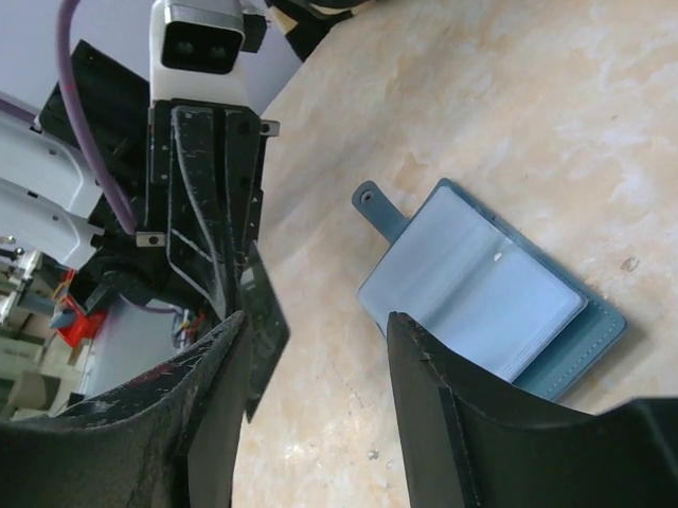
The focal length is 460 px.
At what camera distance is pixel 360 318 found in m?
0.33

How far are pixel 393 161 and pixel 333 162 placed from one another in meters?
0.09

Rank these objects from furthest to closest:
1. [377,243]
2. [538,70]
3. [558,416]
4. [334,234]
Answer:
[334,234], [377,243], [538,70], [558,416]

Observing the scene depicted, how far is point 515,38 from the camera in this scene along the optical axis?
317mm

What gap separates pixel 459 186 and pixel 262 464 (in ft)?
0.85

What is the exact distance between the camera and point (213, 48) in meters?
0.26

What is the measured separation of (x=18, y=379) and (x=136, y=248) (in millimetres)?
4919

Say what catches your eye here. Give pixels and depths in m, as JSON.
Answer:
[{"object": "teal-blue card holder", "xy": [488, 291], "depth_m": 0.242}]

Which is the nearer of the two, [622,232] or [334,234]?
[622,232]

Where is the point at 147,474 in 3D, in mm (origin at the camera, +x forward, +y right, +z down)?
(62, -26, 31)

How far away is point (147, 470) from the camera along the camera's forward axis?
62 mm

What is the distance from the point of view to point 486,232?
0.26 metres

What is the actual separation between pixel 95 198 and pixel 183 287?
6.21 inches

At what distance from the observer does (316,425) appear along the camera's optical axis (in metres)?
0.33

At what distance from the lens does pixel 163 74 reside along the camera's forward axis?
0.872 ft

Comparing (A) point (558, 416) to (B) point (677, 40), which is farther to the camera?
(B) point (677, 40)

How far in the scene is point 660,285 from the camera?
193 mm

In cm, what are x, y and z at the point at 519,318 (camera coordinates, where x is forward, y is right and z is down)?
(22.1, 8.7, 3.1)
